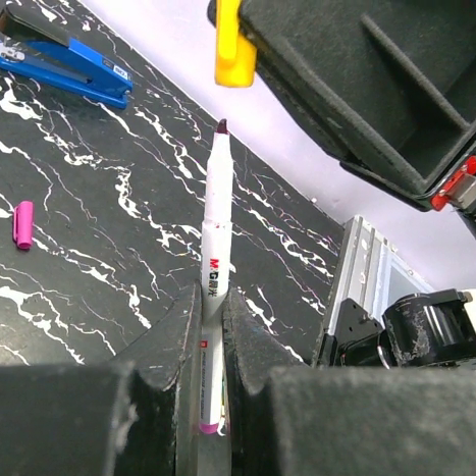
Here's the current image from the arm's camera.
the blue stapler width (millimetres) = 56
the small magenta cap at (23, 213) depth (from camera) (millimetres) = 334
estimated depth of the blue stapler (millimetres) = 451
